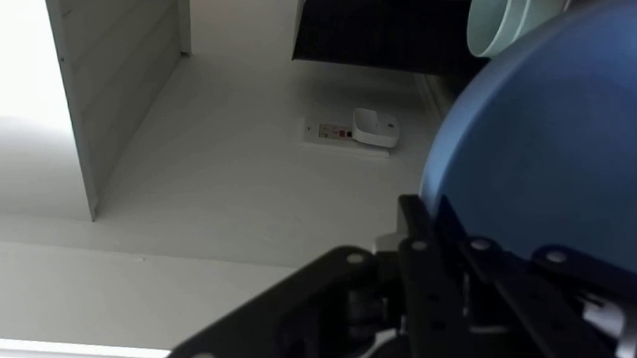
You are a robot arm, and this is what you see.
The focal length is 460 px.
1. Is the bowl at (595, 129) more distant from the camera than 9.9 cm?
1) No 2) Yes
2) Yes
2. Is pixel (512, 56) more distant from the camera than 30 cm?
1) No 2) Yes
1) No
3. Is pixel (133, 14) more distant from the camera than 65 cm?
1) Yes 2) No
2) No
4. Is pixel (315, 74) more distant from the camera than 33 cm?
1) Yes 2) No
1) Yes
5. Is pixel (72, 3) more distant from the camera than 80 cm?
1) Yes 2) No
2) No
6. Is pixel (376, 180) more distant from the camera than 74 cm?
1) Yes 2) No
2) No
